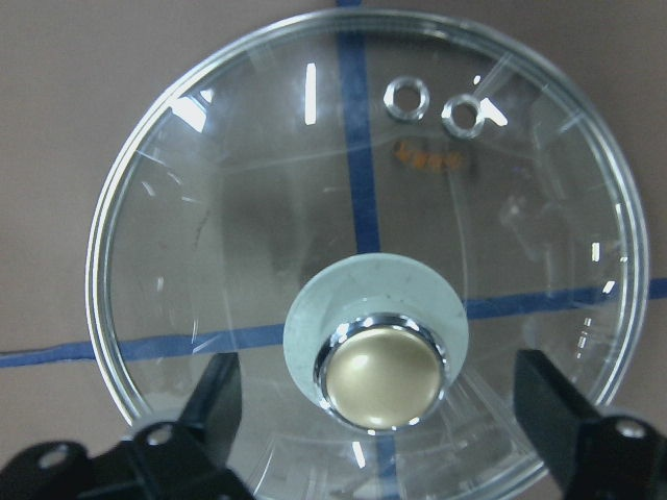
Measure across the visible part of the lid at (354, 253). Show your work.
Physical span ≈ 24.0 cm
Endpoints: (88, 255), (646, 252)
Span in the image = √((646 − 88)² + (255 − 252)²) = 558 px
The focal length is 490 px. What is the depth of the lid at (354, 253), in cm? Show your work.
Depth = focal length × physical span / span in the image = 490 × 24.0 / 558 = 21.1 cm
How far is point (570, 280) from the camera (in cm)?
21.7
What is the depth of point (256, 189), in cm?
20.0
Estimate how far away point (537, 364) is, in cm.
13.4
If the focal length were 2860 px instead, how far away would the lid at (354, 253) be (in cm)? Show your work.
Depth = focal length × physical span / span in the image = 2860 × 24.0 / 558 = 123.0 cm
